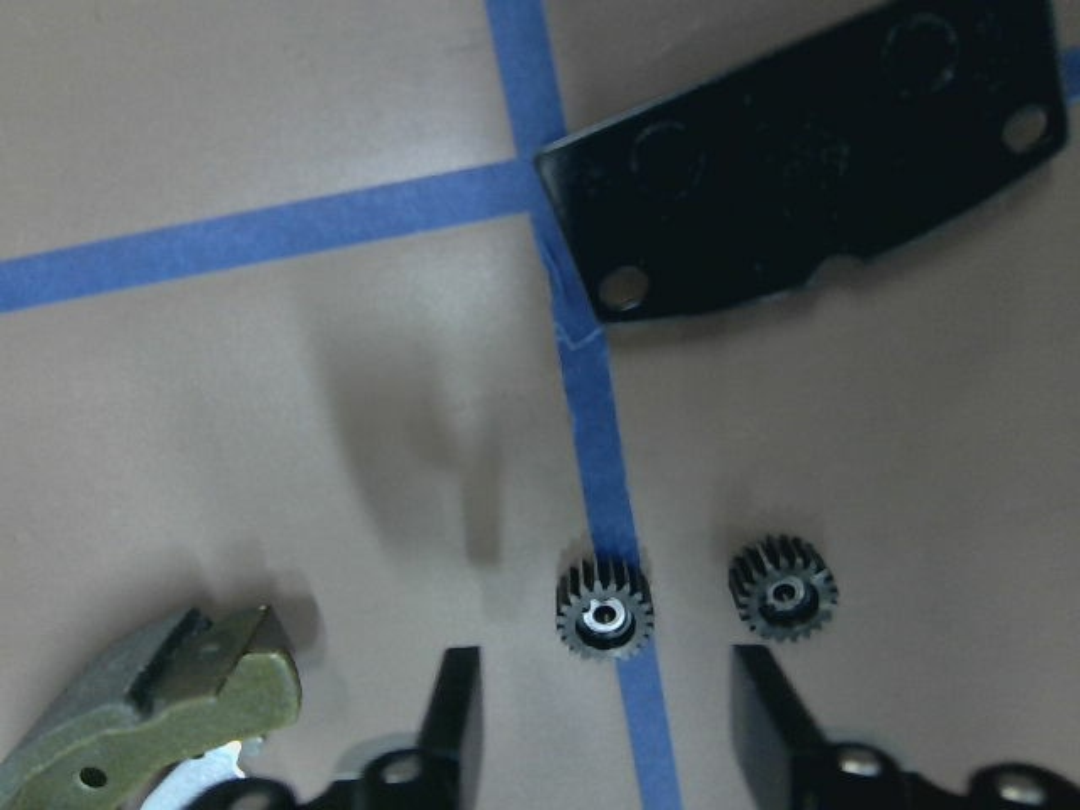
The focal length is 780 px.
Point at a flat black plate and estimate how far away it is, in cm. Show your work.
Position in the image: (810, 161)
Edge pixels: (776, 50), (864, 258)
Span in pixels = √((864 − 776)² + (258 − 50)²) = 226 px
Physical span ≈ 4.0 cm
Distance from the camera = focal length × physical span ÷ span in pixels = 780 × 4.0 ÷ 226 = 13.8 cm
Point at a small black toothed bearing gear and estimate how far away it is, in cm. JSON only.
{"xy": [606, 608], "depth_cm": 17.5}
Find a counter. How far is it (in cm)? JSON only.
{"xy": [255, 437], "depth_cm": 16.7}
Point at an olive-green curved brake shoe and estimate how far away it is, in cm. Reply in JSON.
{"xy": [152, 728], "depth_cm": 16.8}
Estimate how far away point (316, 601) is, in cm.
18.1
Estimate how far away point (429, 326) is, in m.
0.159
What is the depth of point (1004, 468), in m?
0.170
